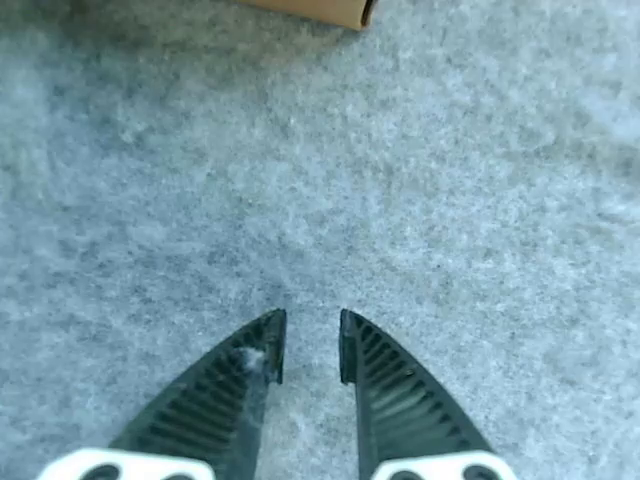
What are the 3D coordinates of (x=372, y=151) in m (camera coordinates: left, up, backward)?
(-0.012, 0.027, -0.137)

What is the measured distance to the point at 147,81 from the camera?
0.436 feet

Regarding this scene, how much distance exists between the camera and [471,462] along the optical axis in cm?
7.6

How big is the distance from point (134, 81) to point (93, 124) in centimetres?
1.7

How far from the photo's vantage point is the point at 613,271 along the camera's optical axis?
141mm

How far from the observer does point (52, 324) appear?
123mm

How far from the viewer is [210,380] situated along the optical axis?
9.2 centimetres

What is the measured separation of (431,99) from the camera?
141 mm

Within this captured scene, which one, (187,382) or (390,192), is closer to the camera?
(187,382)

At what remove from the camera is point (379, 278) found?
13.4 cm

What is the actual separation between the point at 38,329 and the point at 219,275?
0.163 ft

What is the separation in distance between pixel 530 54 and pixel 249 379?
5.18 inches

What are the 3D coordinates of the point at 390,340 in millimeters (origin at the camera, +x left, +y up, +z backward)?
(-15, -25, -111)

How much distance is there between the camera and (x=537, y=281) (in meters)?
0.14

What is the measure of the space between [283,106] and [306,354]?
0.07m

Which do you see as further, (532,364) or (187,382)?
(532,364)

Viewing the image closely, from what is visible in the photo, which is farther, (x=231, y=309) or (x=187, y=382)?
(x=231, y=309)
